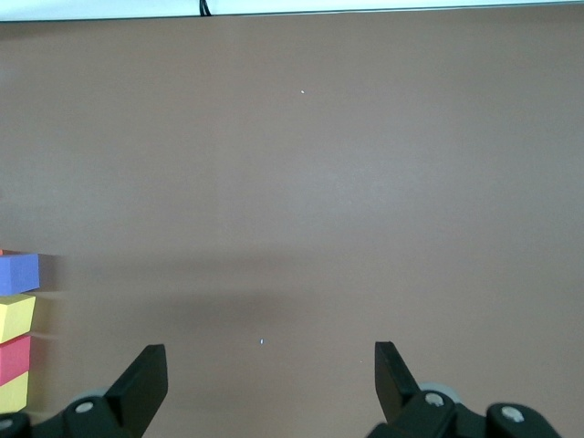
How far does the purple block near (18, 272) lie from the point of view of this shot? That's 56 centimetres.
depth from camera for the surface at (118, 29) It's about 60 centimetres away.
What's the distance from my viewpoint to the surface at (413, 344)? Roughly 60 centimetres.
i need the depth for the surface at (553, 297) Close to 59 centimetres.
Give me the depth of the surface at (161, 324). Around 61 centimetres.
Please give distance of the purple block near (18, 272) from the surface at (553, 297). It comes to 88 centimetres.
